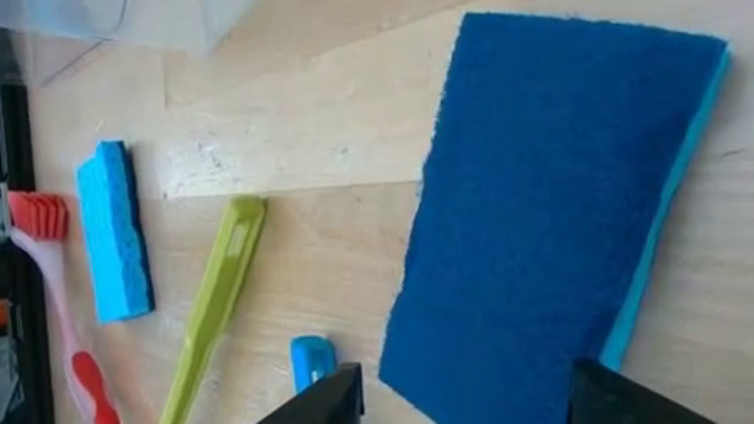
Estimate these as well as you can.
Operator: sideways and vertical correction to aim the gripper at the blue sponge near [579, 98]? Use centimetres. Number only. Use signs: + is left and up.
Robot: -2.6, 5.3
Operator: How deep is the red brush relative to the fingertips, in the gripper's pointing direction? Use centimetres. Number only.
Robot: 31.1
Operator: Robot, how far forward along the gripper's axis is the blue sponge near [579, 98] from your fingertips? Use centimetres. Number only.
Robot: 2.7
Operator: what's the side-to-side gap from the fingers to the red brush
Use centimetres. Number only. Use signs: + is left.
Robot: 29.4
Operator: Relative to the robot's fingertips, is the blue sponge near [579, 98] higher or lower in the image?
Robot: higher
